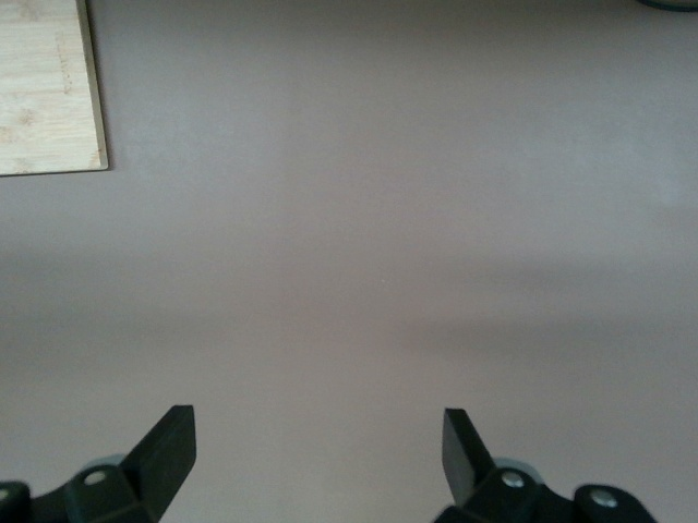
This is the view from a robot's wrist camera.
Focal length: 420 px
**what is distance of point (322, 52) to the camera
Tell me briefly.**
I'd estimate 49.9 cm.

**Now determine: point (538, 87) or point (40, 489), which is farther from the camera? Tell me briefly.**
Point (40, 489).

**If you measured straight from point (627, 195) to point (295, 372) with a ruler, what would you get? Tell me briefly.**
Just about 48.1 cm.

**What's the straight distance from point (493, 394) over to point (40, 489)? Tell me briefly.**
Straight line: 66.1 cm.

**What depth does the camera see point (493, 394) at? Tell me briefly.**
Maybe 56.8 cm.

